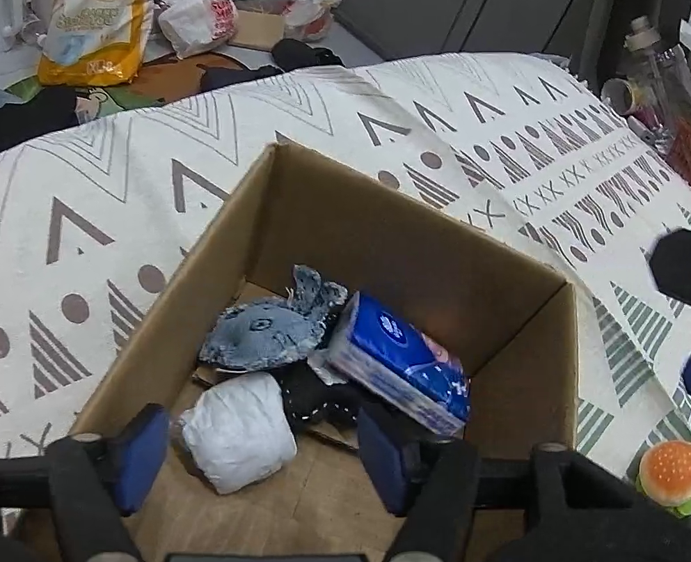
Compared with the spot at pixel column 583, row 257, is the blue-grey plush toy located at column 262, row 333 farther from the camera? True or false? false
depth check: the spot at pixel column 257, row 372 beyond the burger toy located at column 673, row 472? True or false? false
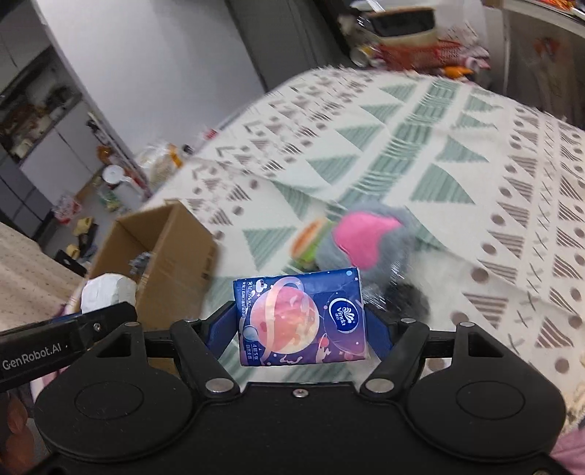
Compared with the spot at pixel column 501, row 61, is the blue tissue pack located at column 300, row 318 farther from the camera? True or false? false
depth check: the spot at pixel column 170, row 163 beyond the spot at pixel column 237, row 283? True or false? true
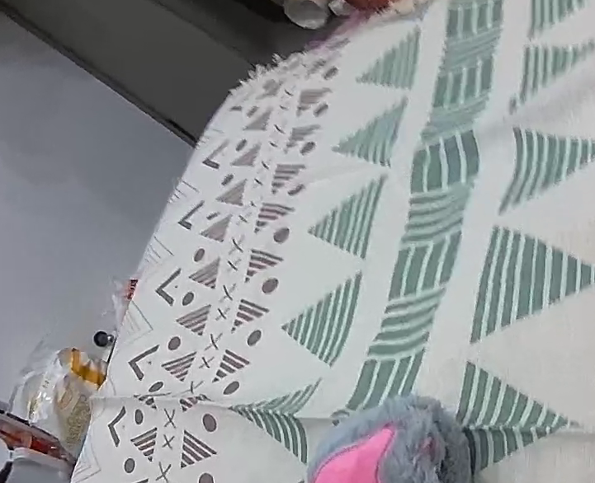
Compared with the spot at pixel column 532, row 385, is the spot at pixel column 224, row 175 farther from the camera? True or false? true
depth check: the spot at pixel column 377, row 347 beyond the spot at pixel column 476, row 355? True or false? true
